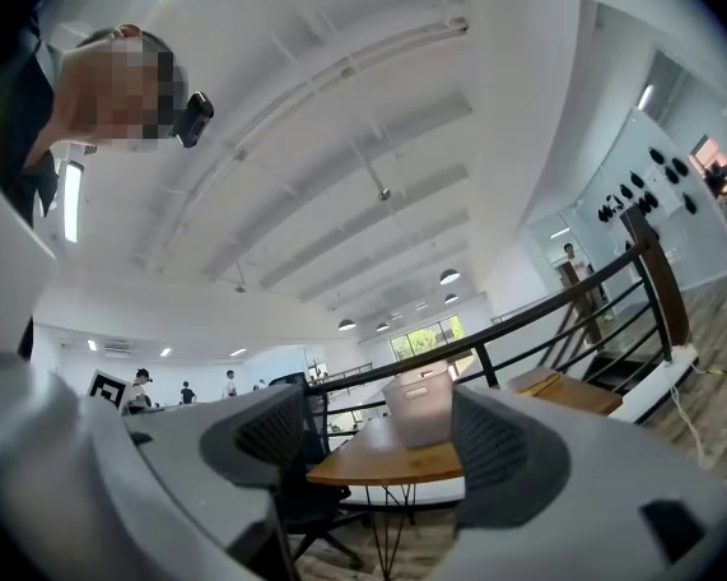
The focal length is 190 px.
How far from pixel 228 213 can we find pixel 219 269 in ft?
4.983

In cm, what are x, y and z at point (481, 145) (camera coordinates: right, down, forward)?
(179.1, -222.7, 223.7)

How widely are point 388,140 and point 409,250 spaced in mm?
3074

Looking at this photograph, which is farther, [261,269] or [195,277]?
[261,269]

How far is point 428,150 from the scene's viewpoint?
8.713 ft

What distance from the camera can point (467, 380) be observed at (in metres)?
1.020

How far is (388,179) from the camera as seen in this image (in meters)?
3.086

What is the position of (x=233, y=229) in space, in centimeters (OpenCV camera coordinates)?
(-228.2, -105.7, 295.8)

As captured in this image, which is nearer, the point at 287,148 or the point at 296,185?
the point at 287,148

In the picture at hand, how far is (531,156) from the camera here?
142.5 centimetres

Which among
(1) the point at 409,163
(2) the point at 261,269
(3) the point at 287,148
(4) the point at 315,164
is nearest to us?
(3) the point at 287,148

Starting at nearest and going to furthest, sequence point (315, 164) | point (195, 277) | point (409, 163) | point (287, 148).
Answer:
point (287, 148)
point (315, 164)
point (409, 163)
point (195, 277)

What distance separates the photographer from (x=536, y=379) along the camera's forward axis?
619 mm

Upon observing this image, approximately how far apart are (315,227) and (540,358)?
431.1cm

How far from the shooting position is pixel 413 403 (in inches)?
22.70

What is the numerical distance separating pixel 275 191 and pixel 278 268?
7.886 ft

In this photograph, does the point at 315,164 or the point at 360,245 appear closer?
the point at 315,164

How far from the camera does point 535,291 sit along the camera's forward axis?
3.093 meters

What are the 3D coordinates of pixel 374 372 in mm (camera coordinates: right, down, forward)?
(76, 567, 1264)

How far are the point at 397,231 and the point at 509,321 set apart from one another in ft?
13.052

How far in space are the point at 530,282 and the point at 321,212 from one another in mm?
4389

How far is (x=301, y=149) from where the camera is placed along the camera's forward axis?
2140 millimetres

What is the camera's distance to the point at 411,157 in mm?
2730
